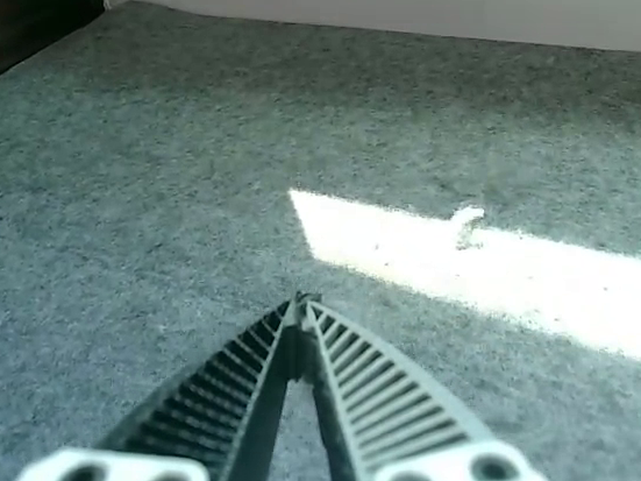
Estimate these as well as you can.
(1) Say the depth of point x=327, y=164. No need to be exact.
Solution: 32 cm
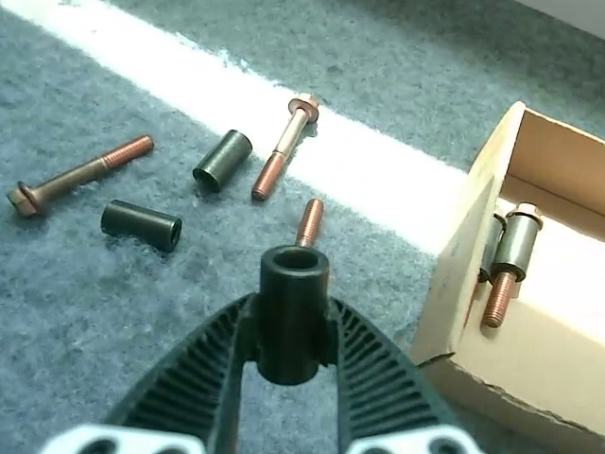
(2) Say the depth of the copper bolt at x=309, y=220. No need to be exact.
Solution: 23 cm
